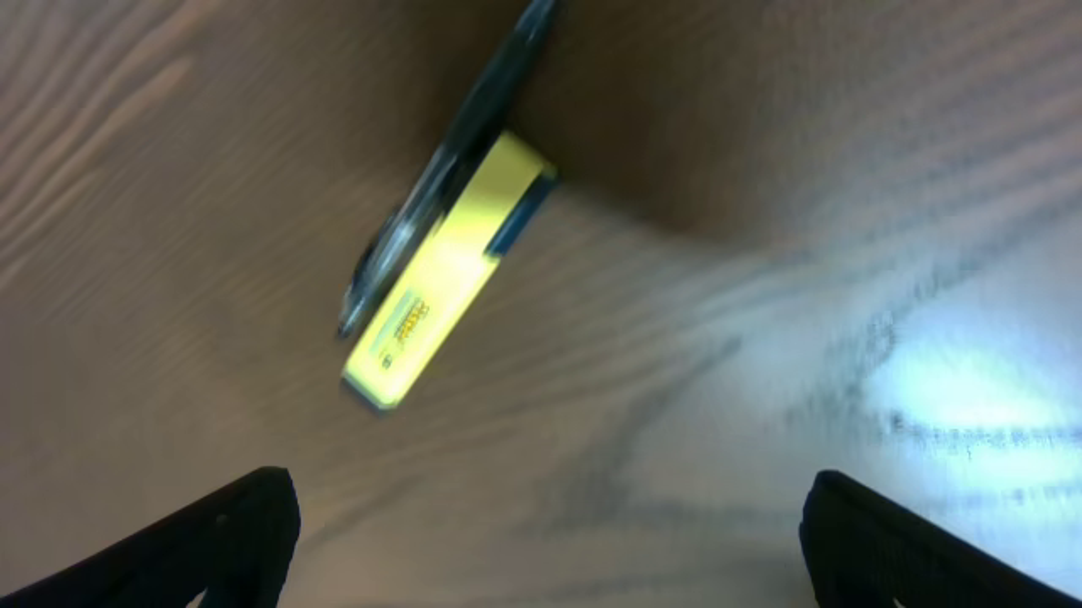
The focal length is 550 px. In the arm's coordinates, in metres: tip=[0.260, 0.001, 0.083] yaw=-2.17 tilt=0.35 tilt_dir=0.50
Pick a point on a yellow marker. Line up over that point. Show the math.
Yellow marker: at (467, 242)
Going straight down, the gripper lands at: (631, 328)
Gap right in the picture ≈ -0.051 m
Gap up in the picture ≈ 0.028 m
Picture right, in the arm's axes = (cos(yaw), sin(yaw)) = (cos(-2.17), sin(-2.17)) = (-0.564, -0.826)
Picture up, in the arm's axes = (-sin(yaw), cos(yaw)) = (0.826, -0.564)
Move = gap right × picture right + gap up × picture up = -0.051 × (-0.564, -0.826) + 0.028 × (0.826, -0.564) = (0.052, 0.026) m
Target = tip + move = (0.260, 0.001) + (0.052, 0.026) = (0.312, 0.027) m
Distance to move = √(0.052² + 0.026²) = 0.058 m
Lined up before the move (within 0.02 m)? 0.058 ≥ 0.02, so no
